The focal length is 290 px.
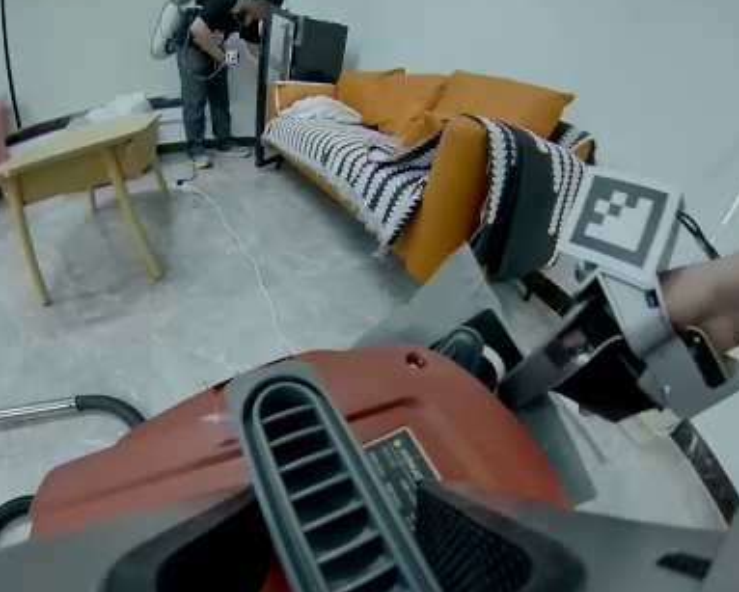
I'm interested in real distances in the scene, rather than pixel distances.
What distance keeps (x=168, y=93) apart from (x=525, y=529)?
332.2 centimetres

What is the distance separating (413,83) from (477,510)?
5.225 feet

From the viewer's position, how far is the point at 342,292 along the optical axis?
3.093 ft

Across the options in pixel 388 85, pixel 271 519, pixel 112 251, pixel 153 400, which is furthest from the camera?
pixel 388 85

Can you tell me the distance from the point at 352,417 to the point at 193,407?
3.21 inches

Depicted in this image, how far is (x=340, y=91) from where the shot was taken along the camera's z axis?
1697 millimetres

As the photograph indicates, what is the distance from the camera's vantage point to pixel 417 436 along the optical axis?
0.122 m

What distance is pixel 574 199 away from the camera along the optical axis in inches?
31.33

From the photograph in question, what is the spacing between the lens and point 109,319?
0.658 meters

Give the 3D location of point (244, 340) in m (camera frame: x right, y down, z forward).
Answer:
(-0.321, 0.109, 0.700)

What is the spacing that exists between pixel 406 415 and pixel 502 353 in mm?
153

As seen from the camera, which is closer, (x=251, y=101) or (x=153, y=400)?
(x=153, y=400)

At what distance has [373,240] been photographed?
50.17 inches

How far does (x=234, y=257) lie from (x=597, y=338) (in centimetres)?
105.4

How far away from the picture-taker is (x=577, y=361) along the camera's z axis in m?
0.180

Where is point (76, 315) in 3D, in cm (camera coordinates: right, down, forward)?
(-88.2, 2.2, 64.1)

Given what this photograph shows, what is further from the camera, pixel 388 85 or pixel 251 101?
pixel 251 101

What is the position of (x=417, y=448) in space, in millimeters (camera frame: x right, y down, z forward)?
(22, 66, 117)

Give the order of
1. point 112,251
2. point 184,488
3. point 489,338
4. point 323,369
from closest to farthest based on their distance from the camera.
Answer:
1. point 184,488
2. point 323,369
3. point 489,338
4. point 112,251

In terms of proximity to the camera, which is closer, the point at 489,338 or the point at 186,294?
the point at 489,338

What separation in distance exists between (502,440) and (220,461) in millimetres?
127

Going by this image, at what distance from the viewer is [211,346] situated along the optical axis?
2.183 ft

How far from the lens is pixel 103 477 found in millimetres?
79
